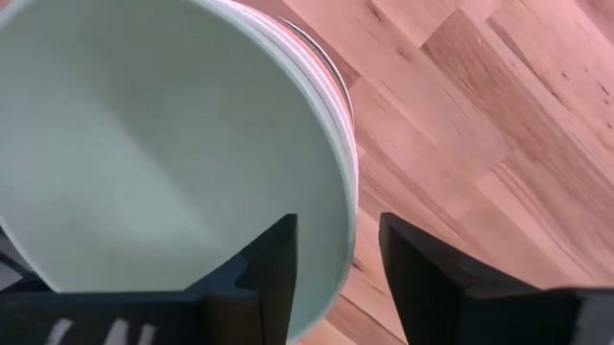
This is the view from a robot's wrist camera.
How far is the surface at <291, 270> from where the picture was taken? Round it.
0.09 meters or so.
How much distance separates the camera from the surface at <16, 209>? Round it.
0.12 meters from the camera.
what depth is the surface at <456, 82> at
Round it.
It's 0.25 meters away.
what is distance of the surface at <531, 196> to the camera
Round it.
The surface at <531, 196> sits about 0.27 meters away.
